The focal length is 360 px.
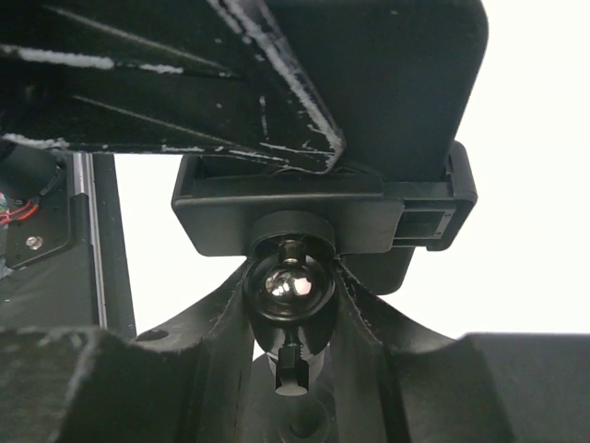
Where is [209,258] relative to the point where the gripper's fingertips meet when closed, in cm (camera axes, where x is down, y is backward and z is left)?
(1.2, -17.4, 7.6)

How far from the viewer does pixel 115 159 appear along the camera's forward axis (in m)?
0.41

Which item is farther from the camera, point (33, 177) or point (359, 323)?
point (33, 177)

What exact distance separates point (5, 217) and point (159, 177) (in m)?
0.17

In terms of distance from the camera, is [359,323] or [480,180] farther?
[480,180]

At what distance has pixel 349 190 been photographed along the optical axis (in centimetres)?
11.0

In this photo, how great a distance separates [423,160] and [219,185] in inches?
2.49

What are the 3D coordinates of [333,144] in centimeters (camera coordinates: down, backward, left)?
(-2.2, -9.5, -1.0)

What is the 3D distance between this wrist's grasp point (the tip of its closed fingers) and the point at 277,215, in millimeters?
41

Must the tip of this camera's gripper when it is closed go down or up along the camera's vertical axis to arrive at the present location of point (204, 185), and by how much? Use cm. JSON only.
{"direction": "up", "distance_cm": 3.1}

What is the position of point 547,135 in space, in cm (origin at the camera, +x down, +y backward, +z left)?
(-8.1, -31.7, -22.4)

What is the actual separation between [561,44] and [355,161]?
0.39 meters

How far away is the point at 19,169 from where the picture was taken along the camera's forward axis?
1.152 feet

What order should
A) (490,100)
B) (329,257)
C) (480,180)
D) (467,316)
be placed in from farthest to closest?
1. (490,100)
2. (480,180)
3. (467,316)
4. (329,257)

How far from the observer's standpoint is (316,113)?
8.7 cm

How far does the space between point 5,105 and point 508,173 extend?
1.108 ft

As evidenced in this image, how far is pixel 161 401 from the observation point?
53 millimetres

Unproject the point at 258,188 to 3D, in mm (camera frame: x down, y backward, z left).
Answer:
(-12, -113, 12)

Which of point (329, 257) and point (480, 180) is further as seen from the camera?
point (480, 180)

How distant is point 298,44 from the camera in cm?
7.9

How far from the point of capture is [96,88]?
0.08 meters

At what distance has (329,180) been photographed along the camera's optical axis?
11.2cm

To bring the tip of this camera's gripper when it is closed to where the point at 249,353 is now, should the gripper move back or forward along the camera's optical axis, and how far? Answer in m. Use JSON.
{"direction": "back", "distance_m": 0.028}

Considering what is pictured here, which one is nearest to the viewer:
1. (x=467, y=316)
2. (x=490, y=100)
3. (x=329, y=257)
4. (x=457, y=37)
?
(x=457, y=37)

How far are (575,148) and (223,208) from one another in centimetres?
33.2

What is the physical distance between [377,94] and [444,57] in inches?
0.66

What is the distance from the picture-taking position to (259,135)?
9.3 cm
